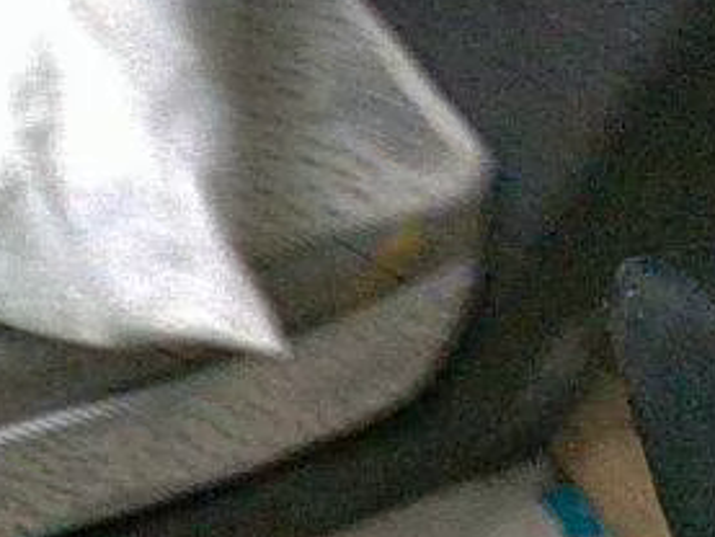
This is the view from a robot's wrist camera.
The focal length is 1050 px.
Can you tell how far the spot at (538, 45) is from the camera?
0.570 m
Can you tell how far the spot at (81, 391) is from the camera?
0.499 m
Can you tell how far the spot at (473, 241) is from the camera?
0.613 m
